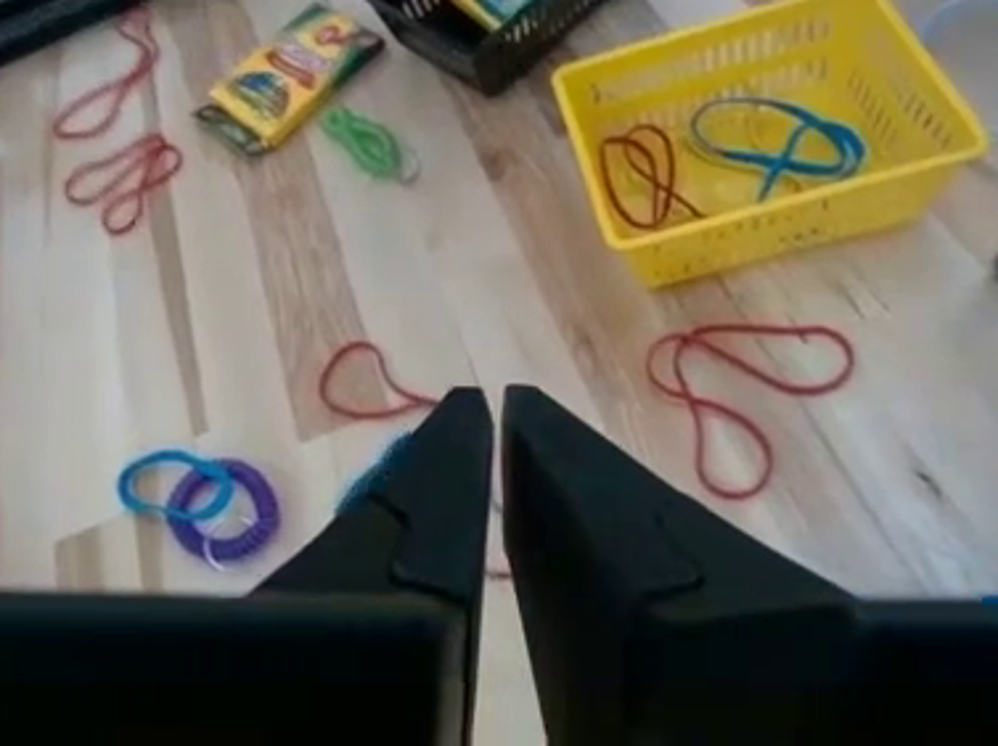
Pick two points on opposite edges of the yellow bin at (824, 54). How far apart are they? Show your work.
True size ≈ 11.6 cm
Opposite edges: (741, 15), (810, 245)
Size in pixels = sqrt((810 - 741)^2 + (245 - 15)^2) = 240 px
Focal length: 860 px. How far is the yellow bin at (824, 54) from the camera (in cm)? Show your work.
Distance = focal length * true size / size in pixels = 860 * 11.6 / 240 = 41.6 cm
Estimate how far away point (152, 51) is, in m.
0.62
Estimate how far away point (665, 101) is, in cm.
43.4
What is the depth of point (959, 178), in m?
0.39
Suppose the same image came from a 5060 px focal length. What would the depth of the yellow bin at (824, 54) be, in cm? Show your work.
Distance = focal length * true size / size in pixels = 5060 * 11.6 / 240 = 244.6 cm
